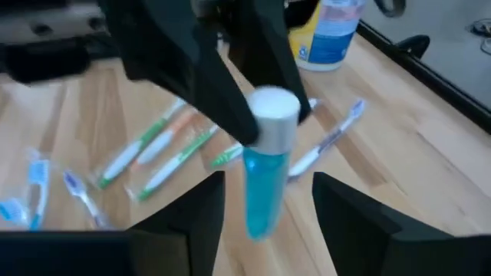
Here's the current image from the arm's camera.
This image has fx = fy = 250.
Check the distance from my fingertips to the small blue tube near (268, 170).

0.5 centimetres.

